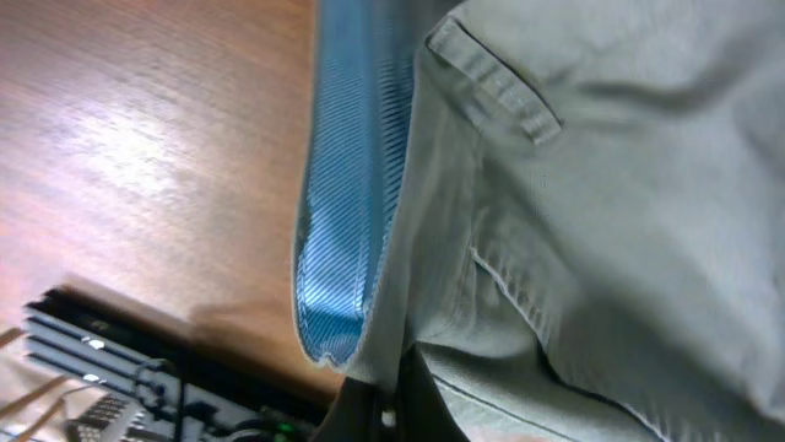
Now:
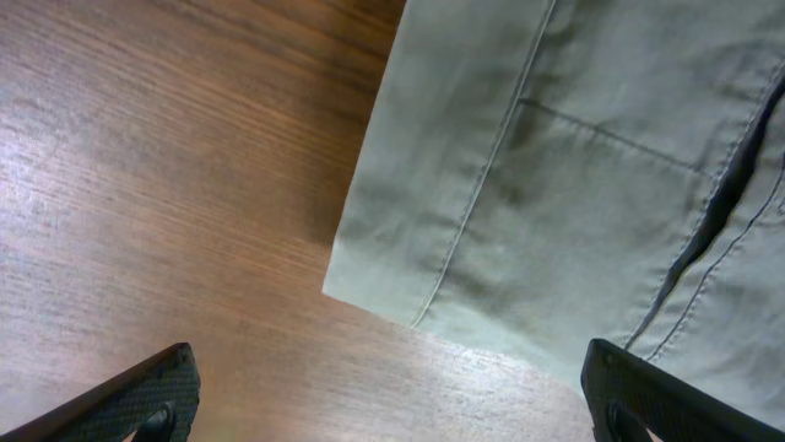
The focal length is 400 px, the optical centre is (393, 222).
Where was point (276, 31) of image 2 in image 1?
out of view
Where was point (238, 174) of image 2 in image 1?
out of view
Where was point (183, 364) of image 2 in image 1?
on the gripper
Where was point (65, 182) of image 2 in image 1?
out of view
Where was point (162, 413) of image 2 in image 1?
on the gripper
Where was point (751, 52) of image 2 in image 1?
out of view
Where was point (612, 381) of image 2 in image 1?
on the gripper
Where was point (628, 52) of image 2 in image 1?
out of view
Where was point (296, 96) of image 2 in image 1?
out of view
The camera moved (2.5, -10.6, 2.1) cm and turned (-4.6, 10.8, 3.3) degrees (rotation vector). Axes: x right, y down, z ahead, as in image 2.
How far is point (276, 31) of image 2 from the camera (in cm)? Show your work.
In image 1: out of view, so can't triangulate
Depth ≈ 12.1 cm
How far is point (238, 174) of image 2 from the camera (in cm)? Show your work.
In image 1: out of view, so can't triangulate
Depth ≈ 14.3 cm
